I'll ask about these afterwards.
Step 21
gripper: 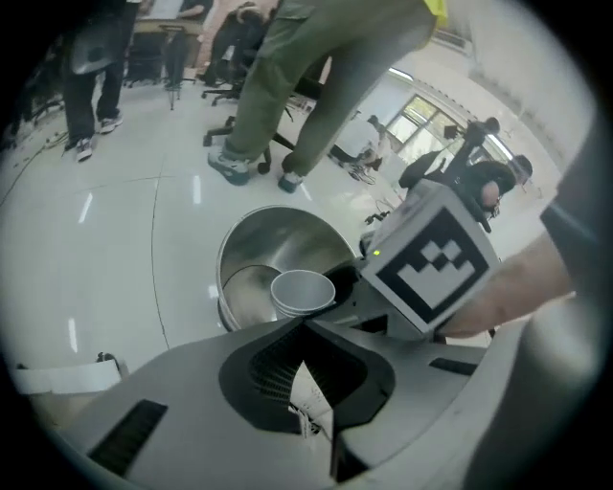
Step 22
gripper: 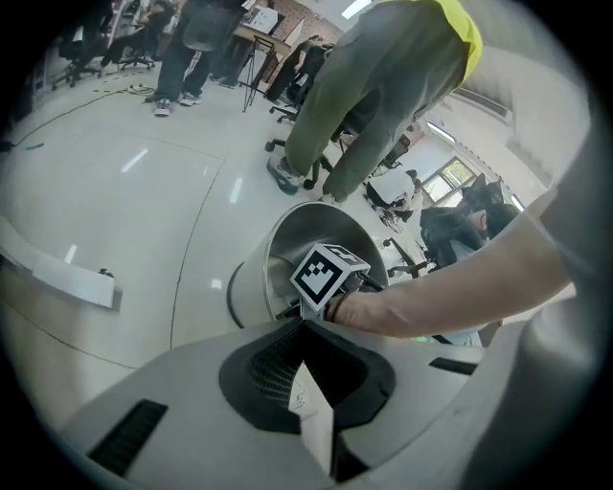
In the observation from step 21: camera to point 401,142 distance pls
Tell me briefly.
Looks like 364.8 cm.
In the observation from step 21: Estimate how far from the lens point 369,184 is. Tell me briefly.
Close to 175.3 cm.
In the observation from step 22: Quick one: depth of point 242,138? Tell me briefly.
Somewhere near 79.8 cm.
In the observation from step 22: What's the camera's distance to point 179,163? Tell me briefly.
Approximately 44.1 cm.
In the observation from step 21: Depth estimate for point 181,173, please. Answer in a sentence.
It's 48.9 cm away.
